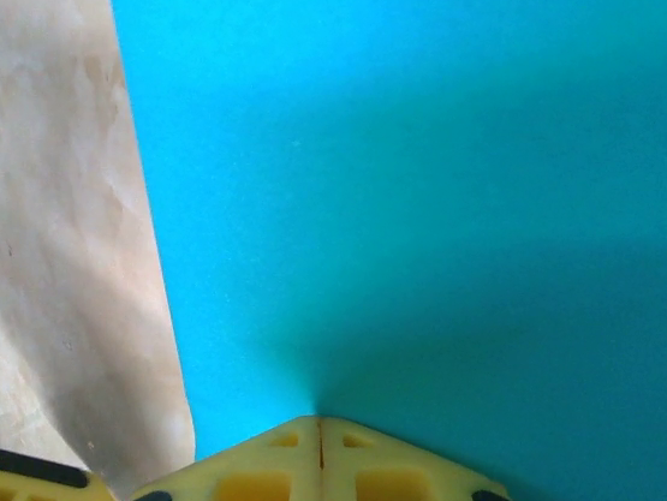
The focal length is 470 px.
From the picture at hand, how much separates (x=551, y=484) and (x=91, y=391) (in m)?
0.155

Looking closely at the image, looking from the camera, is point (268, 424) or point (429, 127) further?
point (268, 424)

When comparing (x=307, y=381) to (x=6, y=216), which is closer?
(x=307, y=381)

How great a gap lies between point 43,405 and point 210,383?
0.480 feet

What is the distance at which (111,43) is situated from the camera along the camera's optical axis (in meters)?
0.120

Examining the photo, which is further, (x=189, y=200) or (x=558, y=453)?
(x=189, y=200)

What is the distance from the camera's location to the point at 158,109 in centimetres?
10.0

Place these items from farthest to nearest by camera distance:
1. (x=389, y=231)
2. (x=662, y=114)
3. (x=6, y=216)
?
(x=6, y=216) > (x=389, y=231) > (x=662, y=114)

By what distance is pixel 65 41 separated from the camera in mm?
135

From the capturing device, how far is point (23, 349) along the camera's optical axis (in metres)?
0.208

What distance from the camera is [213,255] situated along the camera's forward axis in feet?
0.319

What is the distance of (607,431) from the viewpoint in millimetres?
61

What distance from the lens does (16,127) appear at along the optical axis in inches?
6.68

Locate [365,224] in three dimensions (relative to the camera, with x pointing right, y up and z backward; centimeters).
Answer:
(0.5, 0.4, -7.5)

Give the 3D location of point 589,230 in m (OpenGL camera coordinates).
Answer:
(0.031, 0.002, -0.058)

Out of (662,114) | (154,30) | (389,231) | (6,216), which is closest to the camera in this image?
(662,114)

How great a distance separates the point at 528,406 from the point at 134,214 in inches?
4.17

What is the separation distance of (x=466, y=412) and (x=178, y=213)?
0.070 m

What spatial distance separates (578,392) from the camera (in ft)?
0.204

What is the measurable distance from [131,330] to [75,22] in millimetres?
89

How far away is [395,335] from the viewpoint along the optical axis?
0.249 ft

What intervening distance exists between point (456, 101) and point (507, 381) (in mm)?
39

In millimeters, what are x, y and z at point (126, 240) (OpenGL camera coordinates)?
(-58, 3, -131)
